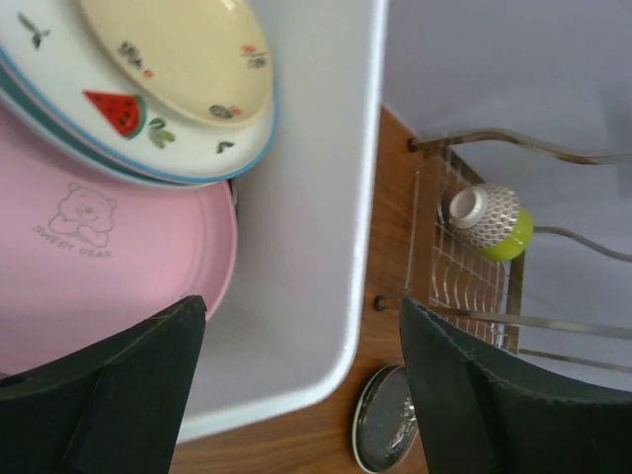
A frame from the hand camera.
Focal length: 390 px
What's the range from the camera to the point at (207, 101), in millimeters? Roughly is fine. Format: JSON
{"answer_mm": 282}
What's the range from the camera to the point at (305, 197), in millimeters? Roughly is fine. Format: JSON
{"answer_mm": 298}
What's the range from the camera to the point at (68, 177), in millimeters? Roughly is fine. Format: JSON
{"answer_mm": 236}
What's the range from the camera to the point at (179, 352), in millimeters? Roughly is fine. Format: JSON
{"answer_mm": 119}
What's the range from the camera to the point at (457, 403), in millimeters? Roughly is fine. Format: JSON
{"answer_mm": 86}
